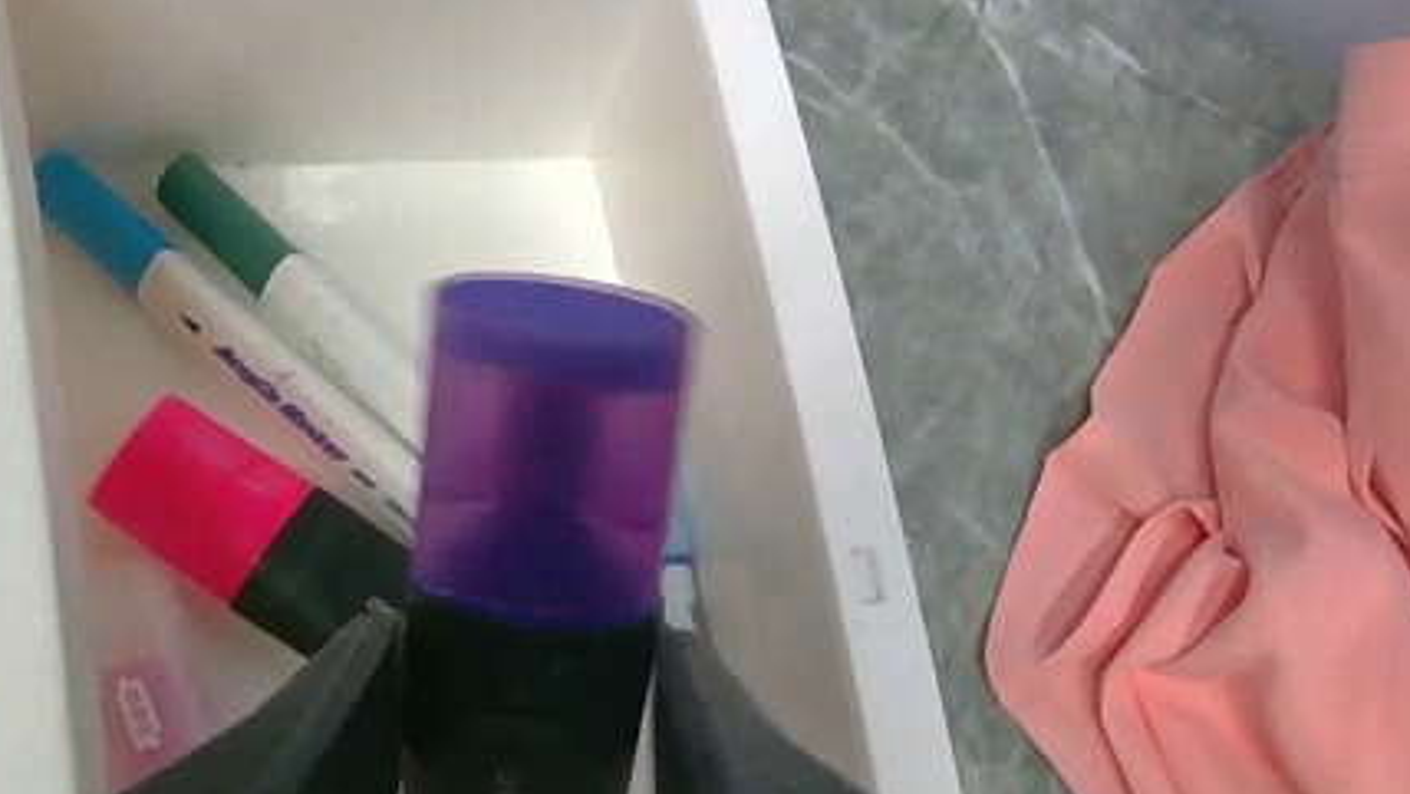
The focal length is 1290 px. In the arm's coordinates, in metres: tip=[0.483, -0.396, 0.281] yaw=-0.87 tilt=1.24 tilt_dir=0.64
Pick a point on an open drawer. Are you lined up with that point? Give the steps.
Open drawer: pixel (769, 360)
Where the gripper would land if it went straight down: (530, 652)
Offset right in the picture ≈ 0.043 m
Offset up in the picture ≈ 0.060 m
Picture right, in the arm's axes = (cos(yaw), sin(yaw)) = (cos(-0.87), sin(-0.87)) = (0.645, -0.764)
Picture up, in the arm's axes = (-sin(yaw), cos(yaw)) = (0.764, 0.645)
Move = offset right × picture right + offset up × picture up = 0.043 × (0.645, -0.764) + 0.060 × (0.764, 0.645) = (0.074, 0.006) m
Goal = tip + move = (0.483, -0.396) + (0.074, 0.006) = (0.557, -0.390) m
Length of the move = √(0.074² + 0.006²) = 0.074 m
Lined up (within 0.02 m)? 0.074 ≥ 0.02, so no
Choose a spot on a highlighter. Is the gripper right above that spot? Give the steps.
Highlighter: pixel (538, 528)
Where the gripper would land if it went straight down: (530, 652)
Offset right in the picture ≈ -0.003 m
Offset up in the picture ≈ 0.005 m
Picture right, in the arm's axes = (cos(yaw), sin(yaw)) = (cos(-0.87), sin(-0.87)) = (0.645, -0.764)
Picture up, in the arm's axes = (-sin(yaw), cos(yaw)) = (0.764, 0.645)
Move = offset right × picture right + offset up × picture up = -0.003 × (0.645, -0.764) + 0.005 × (0.764, 0.645) = (0.002, 0.006) m
Goal = tip + move = (0.483, -0.396) + (0.002, 0.006) = (0.485, -0.390) m
Length of the move = √(0.002² + 0.006²) = 0.006 m
Lined up (within 0.02 m)? 0.006 < 0.02, so yes
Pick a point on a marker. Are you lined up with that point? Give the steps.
Marker: pixel (242, 528)
Where the gripper would land if it went straight down: (530, 652)
Offset right in the picture ≈ -0.043 m
Offset up in the picture ≈ 0.039 m
Picture right, in the arm's axes = (cos(yaw), sin(yaw)) = (cos(-0.87), sin(-0.87)) = (0.645, -0.764)
Picture up, in the arm's axes = (-sin(yaw), cos(yaw)) = (0.764, 0.645)
Move = offset right × picture right + offset up × picture up = -0.043 × (0.645, -0.764) + 0.039 × (0.764, 0.645) = (0.002, 0.058) m
Goal = tip + move = (0.483, -0.396) + (0.002, 0.058) = (0.485, -0.338) m
Length of the move = √(0.002² + 0.058²) = 0.058 m
Lined up (within 0.02 m)? 0.058 ≥ 0.02, so no
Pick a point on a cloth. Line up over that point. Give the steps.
Cloth: pixel (1378, 459)
Where the gripper would land if it went straight down: (530, 652)
Offset right in the picture ≈ 0.309 m
Offset up in the picture ≈ 0.128 m
Picture right, in the arm's axes = (cos(yaw), sin(yaw)) = (cos(-0.87), sin(-0.87)) = (0.645, -0.764)
Picture up, in the arm's axes = (-sin(yaw), cos(yaw)) = (0.764, 0.645)
Move = offset right × picture right + offset up × picture up = 0.309 × (0.645, -0.764) + 0.128 × (0.764, 0.645) = (0.297, -0.154) m
Goal = tip + move = (0.483, -0.396) + (0.297, -0.154) = (0.780, -0.550) m
Length of the move = √(0.297² + (-0.154)²) = 0.335 m
Lined up before moving (within 0.02 m)? 0.335 ≥ 0.02, so no
